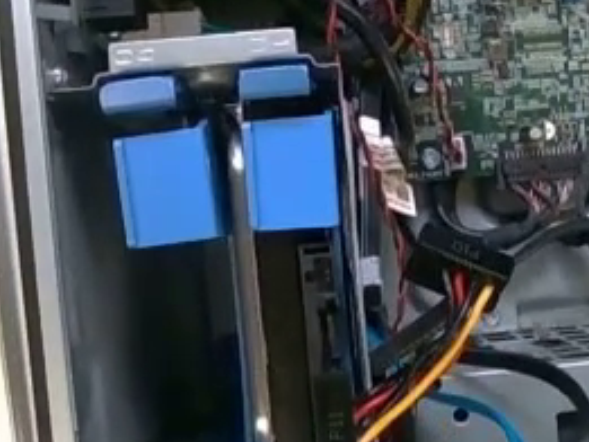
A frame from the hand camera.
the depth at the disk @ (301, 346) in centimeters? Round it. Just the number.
22

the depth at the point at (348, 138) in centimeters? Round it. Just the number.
21

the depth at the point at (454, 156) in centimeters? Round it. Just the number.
35

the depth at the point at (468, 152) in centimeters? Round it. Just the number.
35

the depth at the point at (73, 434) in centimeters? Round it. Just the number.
20

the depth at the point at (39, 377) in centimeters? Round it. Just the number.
20

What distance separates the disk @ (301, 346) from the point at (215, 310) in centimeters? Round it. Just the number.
15

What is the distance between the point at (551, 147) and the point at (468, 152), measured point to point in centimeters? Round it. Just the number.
3

